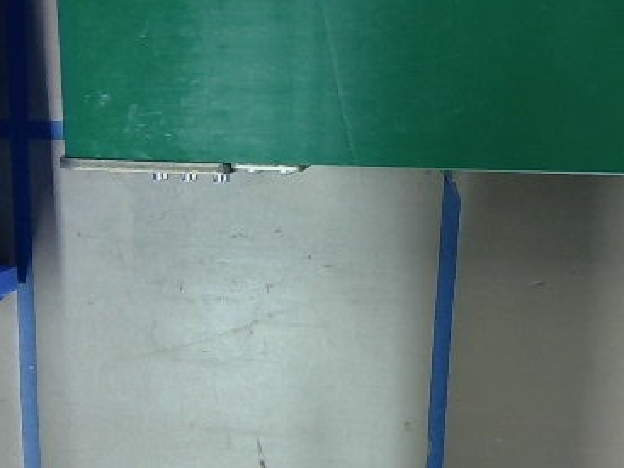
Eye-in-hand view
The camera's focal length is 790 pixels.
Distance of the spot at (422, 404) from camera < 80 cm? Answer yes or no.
Yes
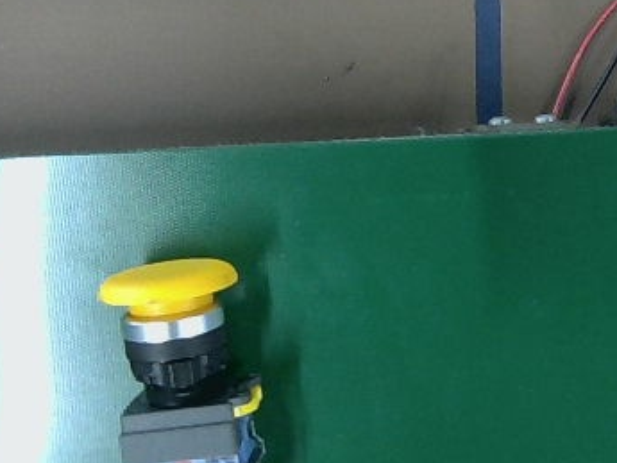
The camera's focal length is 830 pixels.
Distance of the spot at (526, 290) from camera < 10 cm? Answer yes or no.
No
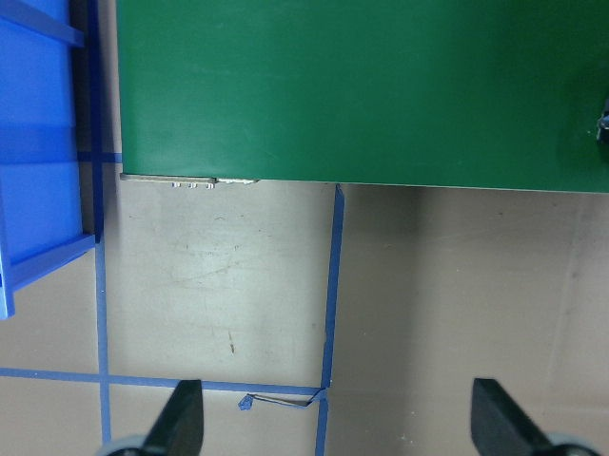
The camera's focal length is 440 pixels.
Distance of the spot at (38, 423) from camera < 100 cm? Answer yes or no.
Yes
